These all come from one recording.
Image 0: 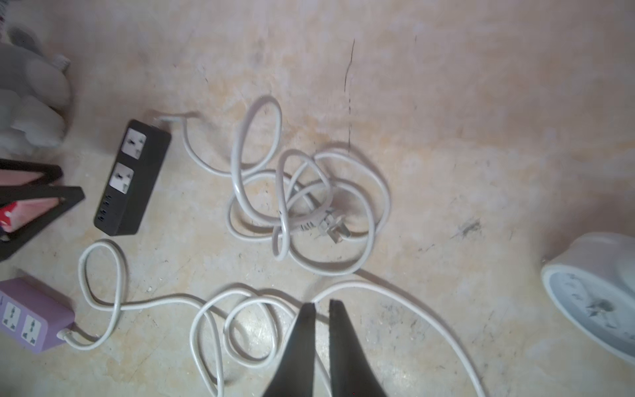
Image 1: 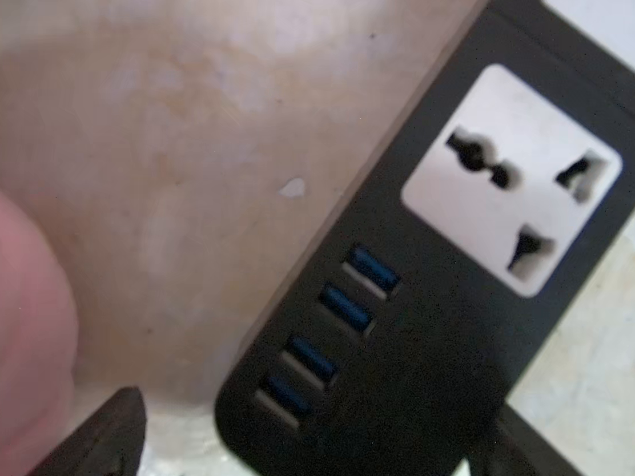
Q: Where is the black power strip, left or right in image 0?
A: Left
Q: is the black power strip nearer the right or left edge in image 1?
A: Right
